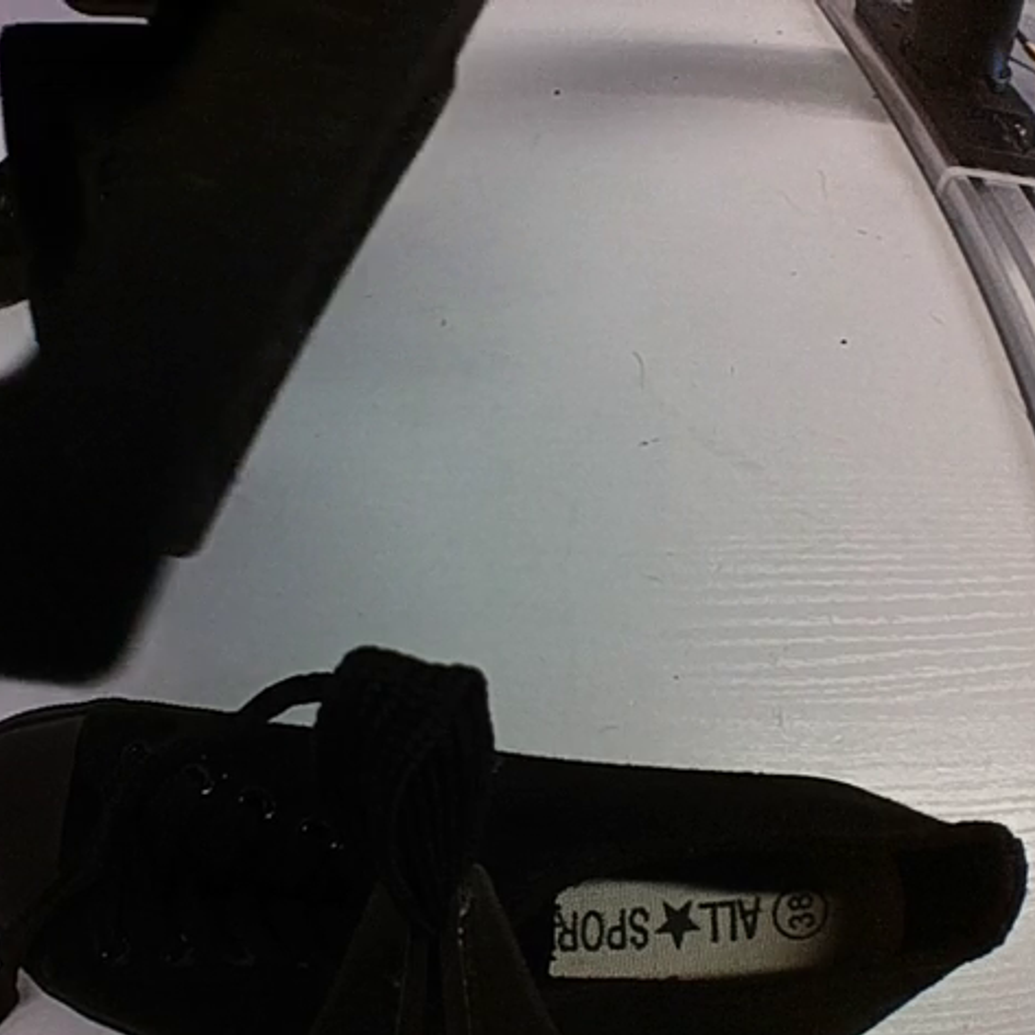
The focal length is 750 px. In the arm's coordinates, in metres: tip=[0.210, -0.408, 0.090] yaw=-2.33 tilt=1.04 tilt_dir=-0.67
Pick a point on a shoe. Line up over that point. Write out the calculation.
Shoe: pixel (180, 865)
Spot straight below the gripper: (501, 917)
Error right in the picture ≈ -0.062 m
Error up in the picture ≈ 0.006 m
Picture right, in the arm's axes = (cos(yaw), sin(yaw)) = (cos(-2.33), sin(-2.33)) = (-0.688, -0.725)
Picture up, in the arm's axes = (-sin(yaw), cos(yaw)) = (0.725, -0.688)
Move = error right * picture right + error up * picture up = -0.062 * (-0.688, -0.725) + 0.006 * (0.725, -0.688) = (0.047, 0.041) m
Target = tip + move = (0.210, -0.408) + (0.047, 0.041) = (0.257, -0.367) m
Distance to move = sqrt(0.047^2 + 0.041^2) = 0.062 m
Already lined up (within 0.02 m)? 0.062 >= 0.02, so no
